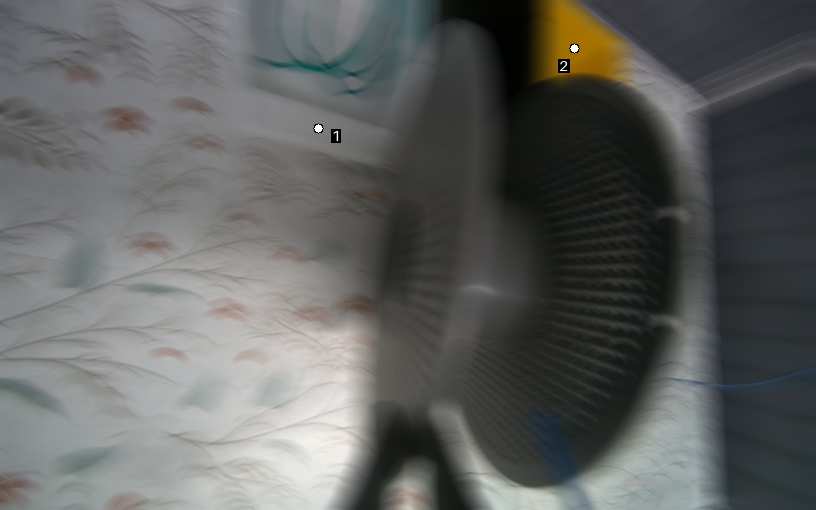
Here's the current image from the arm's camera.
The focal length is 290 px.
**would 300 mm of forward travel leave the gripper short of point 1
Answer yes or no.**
No

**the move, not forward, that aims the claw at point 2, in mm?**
Right 191 mm / up 138 mm

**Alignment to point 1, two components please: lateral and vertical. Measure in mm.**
Left 62 mm / up 72 mm

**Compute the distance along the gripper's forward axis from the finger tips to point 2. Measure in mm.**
320 mm

